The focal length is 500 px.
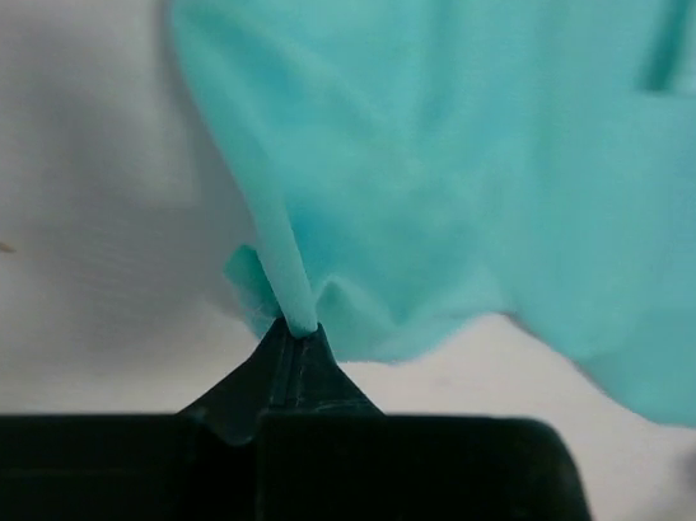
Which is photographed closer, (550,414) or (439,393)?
(439,393)

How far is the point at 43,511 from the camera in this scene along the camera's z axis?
0.029 m

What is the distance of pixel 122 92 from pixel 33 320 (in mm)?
89

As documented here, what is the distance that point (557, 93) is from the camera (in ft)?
0.621

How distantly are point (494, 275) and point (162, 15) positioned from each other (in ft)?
0.537

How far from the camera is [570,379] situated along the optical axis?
312 mm

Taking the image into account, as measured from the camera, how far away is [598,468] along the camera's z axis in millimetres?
403

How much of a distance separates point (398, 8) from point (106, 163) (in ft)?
0.333

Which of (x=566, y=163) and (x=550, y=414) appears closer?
(x=566, y=163)

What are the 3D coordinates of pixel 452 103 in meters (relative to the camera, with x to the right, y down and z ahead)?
(0.036, -0.054, 0.176)

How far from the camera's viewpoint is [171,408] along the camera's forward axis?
0.703ft

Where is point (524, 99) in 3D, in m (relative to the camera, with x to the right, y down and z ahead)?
(0.064, -0.059, 0.187)

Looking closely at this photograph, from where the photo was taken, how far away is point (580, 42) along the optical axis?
18.1 cm

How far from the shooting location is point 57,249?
0.524ft

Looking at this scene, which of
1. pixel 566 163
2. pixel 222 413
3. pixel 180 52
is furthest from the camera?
pixel 566 163

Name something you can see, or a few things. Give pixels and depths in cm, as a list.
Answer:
- teal shirt (467, 156): 19.0 cm

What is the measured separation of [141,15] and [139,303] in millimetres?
98

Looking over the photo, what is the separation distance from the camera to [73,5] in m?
0.128
